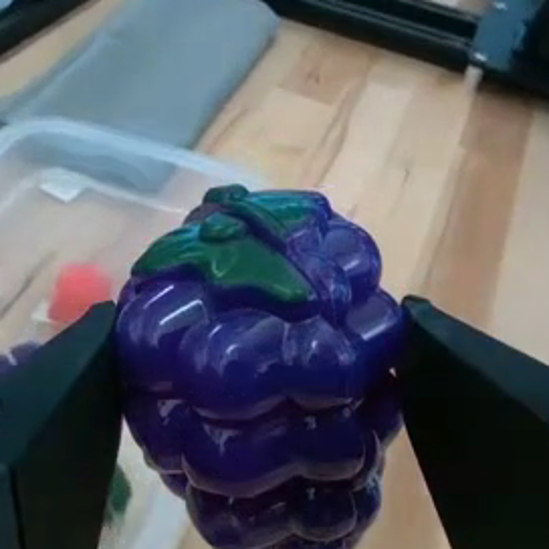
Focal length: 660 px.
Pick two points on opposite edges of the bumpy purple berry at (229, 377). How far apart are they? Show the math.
Actual span ≈ 3.9 cm
Edge pixels: (124, 373), (392, 385)
Span in pixels = √((392 - 124)² + (385 - 373)²) = 268 px
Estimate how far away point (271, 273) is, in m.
0.090
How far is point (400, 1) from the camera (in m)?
0.569
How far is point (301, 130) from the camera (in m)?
0.440
